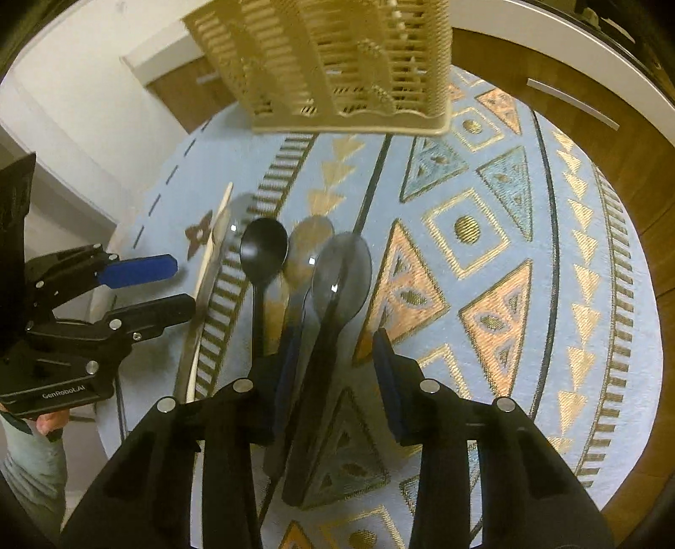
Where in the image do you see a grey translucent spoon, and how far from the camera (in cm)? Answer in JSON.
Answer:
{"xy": [342, 270], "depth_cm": 14.9}

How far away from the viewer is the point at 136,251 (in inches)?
8.43

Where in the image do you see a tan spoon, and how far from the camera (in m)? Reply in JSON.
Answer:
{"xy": [310, 245], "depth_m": 0.163}

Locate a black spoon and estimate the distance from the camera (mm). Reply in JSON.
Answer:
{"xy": [264, 247], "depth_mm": 158}

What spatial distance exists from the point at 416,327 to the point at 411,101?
0.497ft

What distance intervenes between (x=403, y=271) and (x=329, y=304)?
46 mm

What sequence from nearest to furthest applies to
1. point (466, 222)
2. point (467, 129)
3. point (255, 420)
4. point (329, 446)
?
point (255, 420), point (329, 446), point (466, 222), point (467, 129)

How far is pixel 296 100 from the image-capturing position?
17.1 centimetres

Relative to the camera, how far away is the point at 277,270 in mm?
158

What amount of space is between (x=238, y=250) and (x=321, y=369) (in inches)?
4.00

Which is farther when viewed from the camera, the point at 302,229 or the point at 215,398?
the point at 302,229

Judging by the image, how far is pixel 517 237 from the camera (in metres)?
0.132

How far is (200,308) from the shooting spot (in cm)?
16.9

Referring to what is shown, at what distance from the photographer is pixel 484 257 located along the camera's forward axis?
13.5 cm

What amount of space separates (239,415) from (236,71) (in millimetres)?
226

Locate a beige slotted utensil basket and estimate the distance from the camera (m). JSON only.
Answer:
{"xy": [338, 63], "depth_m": 0.130}

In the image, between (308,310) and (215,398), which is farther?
(308,310)

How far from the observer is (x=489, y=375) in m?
0.114

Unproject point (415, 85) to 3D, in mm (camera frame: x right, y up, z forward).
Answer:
(53, 126, 134)

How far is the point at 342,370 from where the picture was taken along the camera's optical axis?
0.134m

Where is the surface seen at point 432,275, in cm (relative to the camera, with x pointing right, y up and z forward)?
(5.4, -0.1, 13.9)
